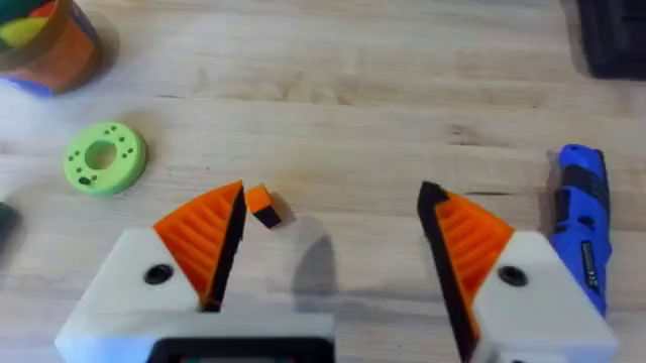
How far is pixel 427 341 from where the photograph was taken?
0.377m

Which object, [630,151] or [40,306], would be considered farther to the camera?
[630,151]

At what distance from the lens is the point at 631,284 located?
0.388m

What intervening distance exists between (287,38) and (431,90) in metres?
0.201

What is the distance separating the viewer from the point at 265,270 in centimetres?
40.1

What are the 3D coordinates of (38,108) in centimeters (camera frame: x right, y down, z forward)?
(-36.6, -8.6, 46.7)

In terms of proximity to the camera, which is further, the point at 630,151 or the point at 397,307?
the point at 630,151

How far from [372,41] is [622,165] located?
0.332 meters

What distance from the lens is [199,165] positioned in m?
0.439

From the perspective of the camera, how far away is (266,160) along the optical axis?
43.9cm

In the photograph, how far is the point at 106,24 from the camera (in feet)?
1.659

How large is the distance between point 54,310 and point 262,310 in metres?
0.224

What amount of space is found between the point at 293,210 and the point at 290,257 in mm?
53

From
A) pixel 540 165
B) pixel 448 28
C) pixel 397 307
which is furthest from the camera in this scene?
pixel 448 28

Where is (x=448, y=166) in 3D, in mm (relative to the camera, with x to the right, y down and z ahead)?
(141, -11, 431)

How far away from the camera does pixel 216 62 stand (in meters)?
0.482

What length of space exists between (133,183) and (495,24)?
500 mm

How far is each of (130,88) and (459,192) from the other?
0.427m

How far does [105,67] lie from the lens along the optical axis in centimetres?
48.4

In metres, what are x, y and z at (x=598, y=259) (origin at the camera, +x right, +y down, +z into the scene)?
(0.261, 0.081, 0.356)

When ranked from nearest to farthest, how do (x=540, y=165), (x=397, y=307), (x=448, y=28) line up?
(x=397, y=307) < (x=540, y=165) < (x=448, y=28)

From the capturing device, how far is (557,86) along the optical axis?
1.510 feet

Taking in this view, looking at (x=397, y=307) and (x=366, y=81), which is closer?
(x=397, y=307)
